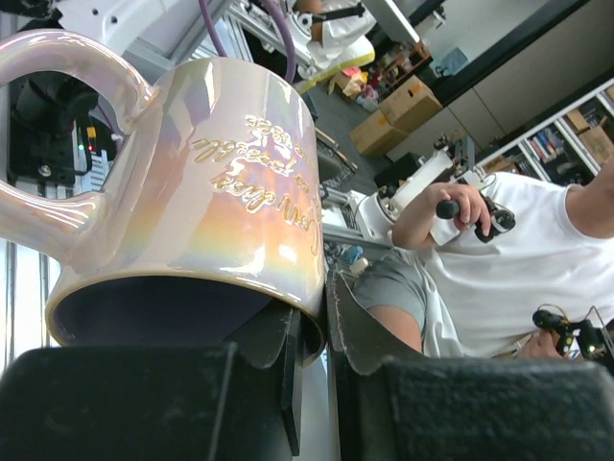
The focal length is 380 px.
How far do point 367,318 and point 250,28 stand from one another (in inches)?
51.87

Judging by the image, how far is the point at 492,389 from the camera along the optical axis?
0.104ft

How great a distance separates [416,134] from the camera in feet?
13.306

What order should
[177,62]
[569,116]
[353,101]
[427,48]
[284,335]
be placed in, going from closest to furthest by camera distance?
[284,335] → [177,62] → [569,116] → [427,48] → [353,101]

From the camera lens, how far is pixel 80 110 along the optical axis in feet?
1.536

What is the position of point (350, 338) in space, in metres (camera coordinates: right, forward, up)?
(0.008, 0.081, -0.023)

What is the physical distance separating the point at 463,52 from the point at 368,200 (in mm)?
3685

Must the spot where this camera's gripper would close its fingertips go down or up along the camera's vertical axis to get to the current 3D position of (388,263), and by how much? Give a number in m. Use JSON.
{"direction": "down", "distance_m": 0.071}

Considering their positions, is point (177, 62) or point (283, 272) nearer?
point (283, 272)

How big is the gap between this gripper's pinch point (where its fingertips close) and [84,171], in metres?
0.481

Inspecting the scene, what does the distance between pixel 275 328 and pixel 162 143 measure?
0.219ft

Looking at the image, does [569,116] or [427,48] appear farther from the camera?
[427,48]

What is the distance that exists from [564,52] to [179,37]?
12.724 feet

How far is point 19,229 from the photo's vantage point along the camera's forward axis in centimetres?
10.1

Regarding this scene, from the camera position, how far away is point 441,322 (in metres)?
0.929

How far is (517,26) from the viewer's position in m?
3.488

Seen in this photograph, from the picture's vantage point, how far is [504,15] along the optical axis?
3.692 metres

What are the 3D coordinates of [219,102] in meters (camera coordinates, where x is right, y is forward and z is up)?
(-0.031, 0.124, 0.043)

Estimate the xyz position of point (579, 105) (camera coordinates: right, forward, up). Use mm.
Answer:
(2099, 2900, 985)

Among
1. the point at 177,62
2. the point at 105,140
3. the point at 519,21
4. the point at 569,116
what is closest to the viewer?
the point at 105,140

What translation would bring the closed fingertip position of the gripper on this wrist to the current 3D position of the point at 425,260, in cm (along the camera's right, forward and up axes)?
(30.6, 86.3, -6.1)

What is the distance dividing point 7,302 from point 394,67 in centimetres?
482.2

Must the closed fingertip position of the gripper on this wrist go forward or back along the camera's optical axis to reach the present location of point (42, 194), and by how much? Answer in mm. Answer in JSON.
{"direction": "forward", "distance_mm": 301}

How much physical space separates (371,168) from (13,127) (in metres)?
3.428

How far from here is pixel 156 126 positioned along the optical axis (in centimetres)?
11.9

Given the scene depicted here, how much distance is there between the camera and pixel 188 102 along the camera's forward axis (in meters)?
0.123

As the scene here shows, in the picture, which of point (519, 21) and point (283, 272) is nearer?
point (283, 272)
